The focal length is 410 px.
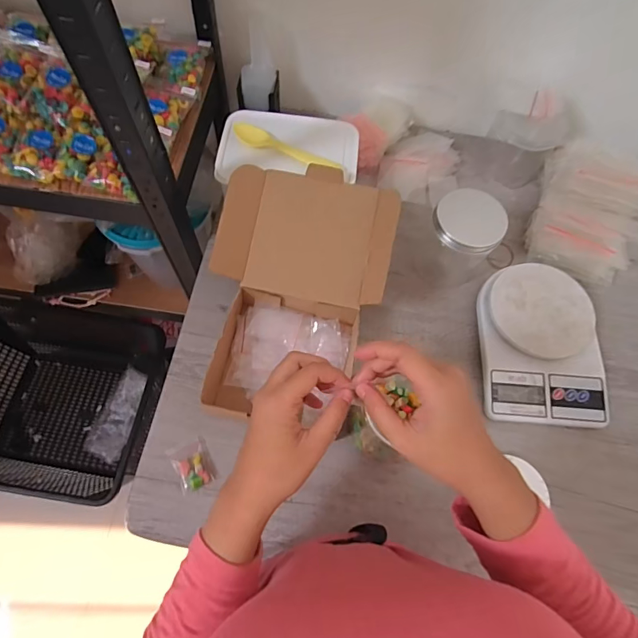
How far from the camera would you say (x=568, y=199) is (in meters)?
0.608

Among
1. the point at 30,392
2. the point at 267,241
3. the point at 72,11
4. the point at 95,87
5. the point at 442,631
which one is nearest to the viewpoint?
the point at 442,631

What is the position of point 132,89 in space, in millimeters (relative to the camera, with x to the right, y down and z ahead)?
(-181, -221, 393)

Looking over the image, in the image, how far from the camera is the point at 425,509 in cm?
49.7

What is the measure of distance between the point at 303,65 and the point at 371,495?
0.647 m

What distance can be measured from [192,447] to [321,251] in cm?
29.6

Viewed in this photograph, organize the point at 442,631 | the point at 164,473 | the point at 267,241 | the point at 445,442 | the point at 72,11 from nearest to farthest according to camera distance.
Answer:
the point at 442,631, the point at 445,442, the point at 72,11, the point at 164,473, the point at 267,241

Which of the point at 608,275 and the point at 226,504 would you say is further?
the point at 608,275

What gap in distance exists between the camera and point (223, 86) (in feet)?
2.313

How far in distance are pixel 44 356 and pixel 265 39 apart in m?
1.229

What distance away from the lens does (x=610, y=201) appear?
602 millimetres

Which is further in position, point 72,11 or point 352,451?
point 352,451

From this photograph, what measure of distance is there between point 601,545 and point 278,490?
44.0 cm

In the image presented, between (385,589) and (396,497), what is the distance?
0.250m

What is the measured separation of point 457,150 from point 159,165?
48.3cm

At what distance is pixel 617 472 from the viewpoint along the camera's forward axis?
54.0 centimetres

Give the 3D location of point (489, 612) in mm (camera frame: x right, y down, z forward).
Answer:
(93, 161, 231)

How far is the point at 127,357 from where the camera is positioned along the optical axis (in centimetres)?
125.8

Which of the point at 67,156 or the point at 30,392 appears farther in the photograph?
the point at 30,392

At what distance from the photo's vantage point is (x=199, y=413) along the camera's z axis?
51.9 cm

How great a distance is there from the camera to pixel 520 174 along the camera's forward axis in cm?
71.0

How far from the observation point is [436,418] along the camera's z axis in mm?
282

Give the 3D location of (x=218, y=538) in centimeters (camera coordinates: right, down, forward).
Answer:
(-7.3, 15.9, 29.5)
